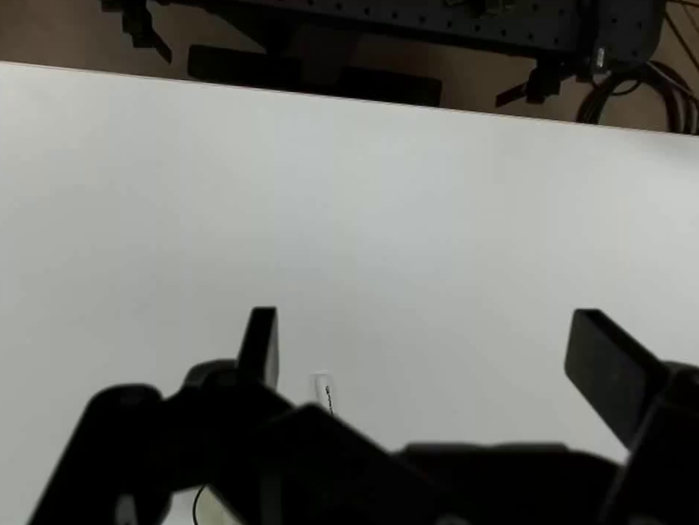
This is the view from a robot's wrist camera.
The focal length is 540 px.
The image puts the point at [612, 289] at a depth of 68.7 cm.
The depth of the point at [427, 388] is 67.3 cm.
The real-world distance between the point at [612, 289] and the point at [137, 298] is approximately 57.3 cm.
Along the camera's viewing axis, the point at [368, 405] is 66.6 cm out.
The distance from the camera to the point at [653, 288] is 69.4 cm.
